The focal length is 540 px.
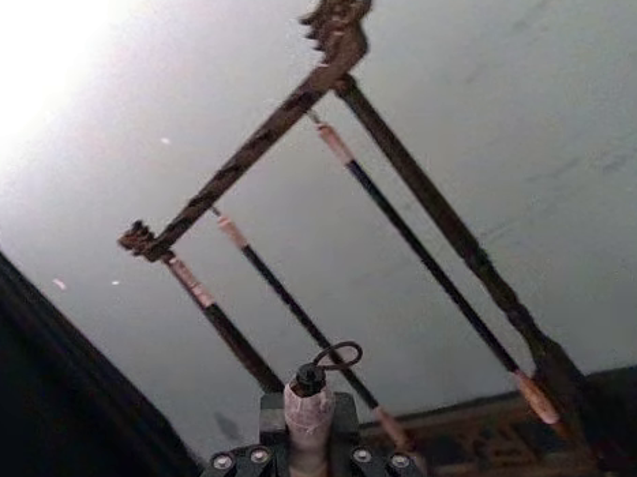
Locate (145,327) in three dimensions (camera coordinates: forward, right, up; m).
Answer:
(0.917, -0.302, -0.156)

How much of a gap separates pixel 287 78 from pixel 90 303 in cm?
68.0

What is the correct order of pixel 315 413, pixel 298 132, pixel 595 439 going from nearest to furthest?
pixel 315 413 < pixel 595 439 < pixel 298 132

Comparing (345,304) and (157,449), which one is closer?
(345,304)

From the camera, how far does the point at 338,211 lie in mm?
556

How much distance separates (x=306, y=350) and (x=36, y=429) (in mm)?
620

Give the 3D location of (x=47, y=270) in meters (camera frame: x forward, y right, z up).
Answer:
(1.000, -0.524, -0.062)

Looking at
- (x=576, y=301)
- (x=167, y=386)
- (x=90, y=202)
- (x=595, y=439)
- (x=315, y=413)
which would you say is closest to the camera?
(x=315, y=413)

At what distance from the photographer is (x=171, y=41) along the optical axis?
21.62 inches

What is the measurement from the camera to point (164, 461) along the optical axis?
3.475 ft

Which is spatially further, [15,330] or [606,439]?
[15,330]

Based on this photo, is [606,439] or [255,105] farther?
[255,105]

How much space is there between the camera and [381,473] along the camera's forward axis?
0.13m

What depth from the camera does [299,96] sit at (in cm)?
30.5

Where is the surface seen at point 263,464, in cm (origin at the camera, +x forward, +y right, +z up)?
(13.0, -1.3, -5.5)

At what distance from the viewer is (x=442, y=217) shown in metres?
0.30

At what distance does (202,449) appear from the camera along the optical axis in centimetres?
107.0

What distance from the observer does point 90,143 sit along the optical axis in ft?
2.34

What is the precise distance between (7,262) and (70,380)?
279 mm

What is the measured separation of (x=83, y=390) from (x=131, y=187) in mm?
535

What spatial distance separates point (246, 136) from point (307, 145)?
7.8cm

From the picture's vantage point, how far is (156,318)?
87.9 cm

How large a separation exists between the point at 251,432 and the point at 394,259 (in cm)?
51.9
